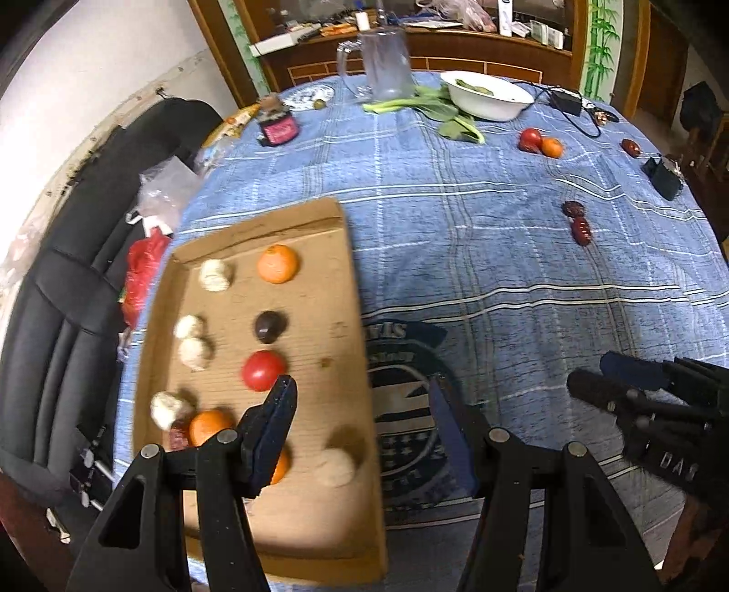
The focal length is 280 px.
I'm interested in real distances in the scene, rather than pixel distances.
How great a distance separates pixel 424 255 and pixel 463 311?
0.193 ft

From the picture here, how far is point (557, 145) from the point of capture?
0.872 ft

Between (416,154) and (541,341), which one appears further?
(416,154)

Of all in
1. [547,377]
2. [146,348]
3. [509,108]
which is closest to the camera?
[547,377]

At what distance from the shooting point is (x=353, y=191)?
0.293 metres

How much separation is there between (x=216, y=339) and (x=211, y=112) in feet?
4.259

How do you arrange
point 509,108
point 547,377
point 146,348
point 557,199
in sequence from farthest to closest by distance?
point 509,108, point 557,199, point 146,348, point 547,377

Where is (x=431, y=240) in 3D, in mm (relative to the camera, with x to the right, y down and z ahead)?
(61, -60, 244)

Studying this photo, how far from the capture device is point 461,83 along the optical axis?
0.329 metres

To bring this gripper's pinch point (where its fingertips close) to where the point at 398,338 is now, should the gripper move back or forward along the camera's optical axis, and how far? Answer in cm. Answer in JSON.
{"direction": "forward", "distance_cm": 8.0}

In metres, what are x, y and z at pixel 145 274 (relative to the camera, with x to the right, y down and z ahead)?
(-0.535, -0.080, 0.533)

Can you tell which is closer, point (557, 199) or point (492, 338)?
point (492, 338)

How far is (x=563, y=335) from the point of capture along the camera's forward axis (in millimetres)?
186

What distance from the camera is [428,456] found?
16.8cm

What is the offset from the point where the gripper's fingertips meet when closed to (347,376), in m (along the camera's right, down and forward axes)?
(-0.011, 0.017, 0.071)

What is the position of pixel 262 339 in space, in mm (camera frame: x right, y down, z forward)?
(-80, 26, 212)

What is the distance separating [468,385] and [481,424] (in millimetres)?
119

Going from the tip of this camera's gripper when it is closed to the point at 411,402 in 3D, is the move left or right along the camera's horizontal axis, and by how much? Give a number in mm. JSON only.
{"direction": "right", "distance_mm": 34}

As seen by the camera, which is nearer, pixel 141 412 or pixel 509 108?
pixel 141 412

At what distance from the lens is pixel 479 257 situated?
0.760 feet

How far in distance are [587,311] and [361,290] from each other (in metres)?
0.207

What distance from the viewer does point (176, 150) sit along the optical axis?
0.816 m

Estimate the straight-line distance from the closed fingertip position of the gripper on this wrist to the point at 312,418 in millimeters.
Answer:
83

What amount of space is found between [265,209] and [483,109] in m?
0.341

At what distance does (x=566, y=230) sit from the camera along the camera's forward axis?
0.750 feet

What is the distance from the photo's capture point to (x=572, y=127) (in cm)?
29.7
